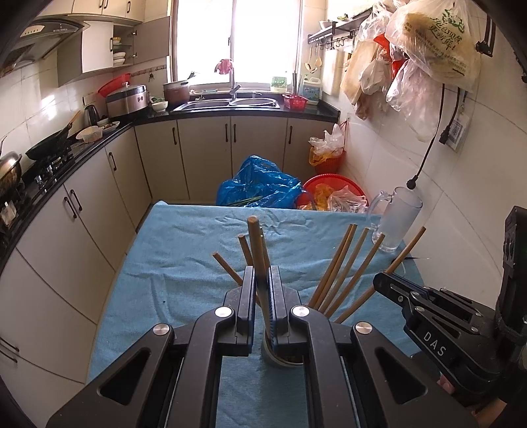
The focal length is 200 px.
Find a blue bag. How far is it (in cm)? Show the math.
Pixel: (259, 184)
Edges: (228, 180), (300, 183)
Size in the image = sqrt((300 - 228)^2 + (183 - 180)^2) = 72 px
Physical size: about 29.2 cm
Depth = focal length * physical size / size in the image = 200 * 29.2 / 72 = 81.1 cm
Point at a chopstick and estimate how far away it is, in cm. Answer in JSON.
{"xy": [368, 293], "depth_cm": 17.2}
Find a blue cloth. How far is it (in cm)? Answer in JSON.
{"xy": [171, 280], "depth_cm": 35.8}
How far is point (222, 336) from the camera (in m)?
0.07
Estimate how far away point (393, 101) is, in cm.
44.5
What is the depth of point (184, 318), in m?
0.30
